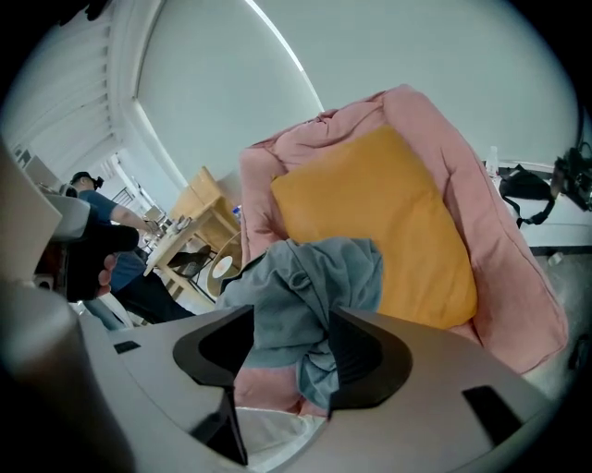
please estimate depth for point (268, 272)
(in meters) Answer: Point (268, 272) sits about 0.213m away.
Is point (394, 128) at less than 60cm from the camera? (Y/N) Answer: Y
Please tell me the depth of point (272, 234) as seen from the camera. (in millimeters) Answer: About 379mm.
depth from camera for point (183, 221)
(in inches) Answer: Somewhere near 32.1in.
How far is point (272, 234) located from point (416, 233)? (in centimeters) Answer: 32.8cm or so.
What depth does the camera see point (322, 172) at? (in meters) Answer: I'd say 0.303m.
